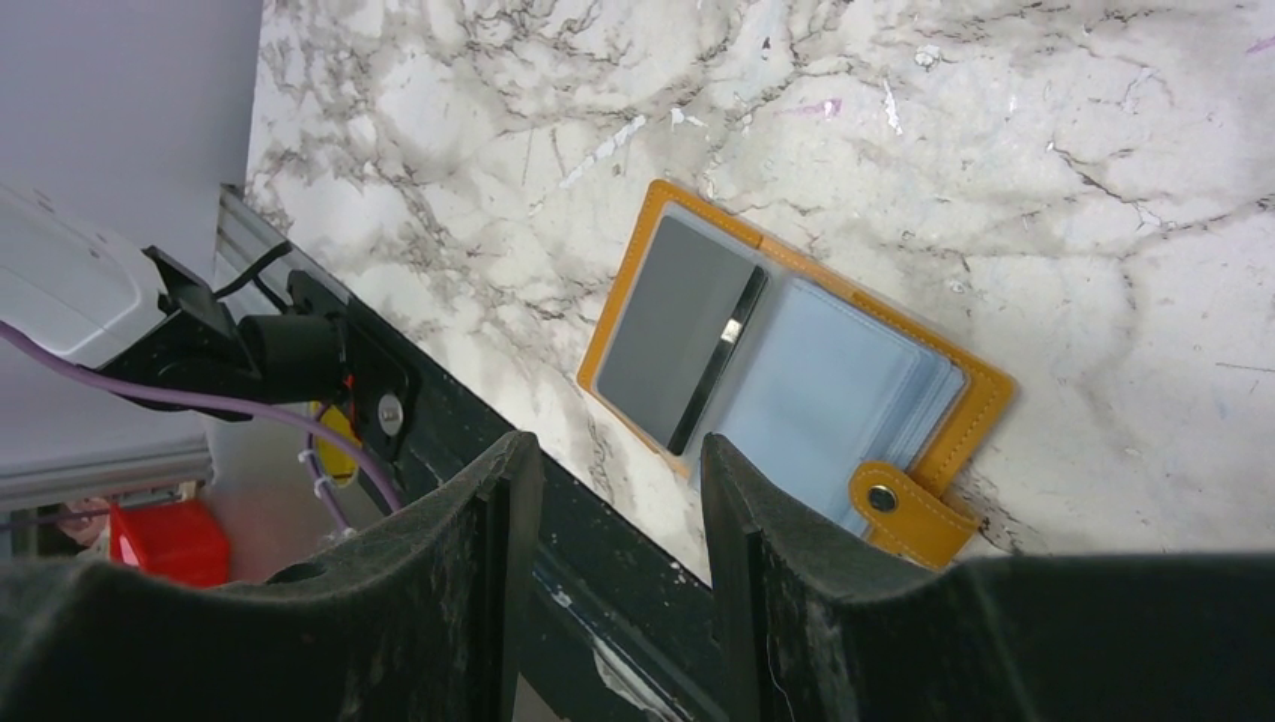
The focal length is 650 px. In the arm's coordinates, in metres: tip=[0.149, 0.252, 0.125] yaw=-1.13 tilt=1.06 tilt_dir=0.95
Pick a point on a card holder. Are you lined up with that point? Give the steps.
Card holder: at (746, 349)
Spot straight below the gripper: (818, 416)
Offset right in the picture: about -0.030 m
Offset up in the picture: about 0.023 m
Picture right, in the arm's axes = (cos(yaw), sin(yaw)) = (cos(-1.13), sin(-1.13)) = (0.427, -0.904)
Picture up, in the arm's axes = (-sin(yaw), cos(yaw)) = (0.904, 0.427)
Move = offset right * picture right + offset up * picture up = -0.030 * (0.427, -0.904) + 0.023 * (0.904, 0.427) = (0.008, 0.037) m
Target = tip + move = (0.149, 0.252) + (0.008, 0.037) = (0.157, 0.289) m
Distance to move = sqrt(0.008^2 + 0.037^2) = 0.038 m
Lined up (within 0.02 m)? 0.038 >= 0.02, so no
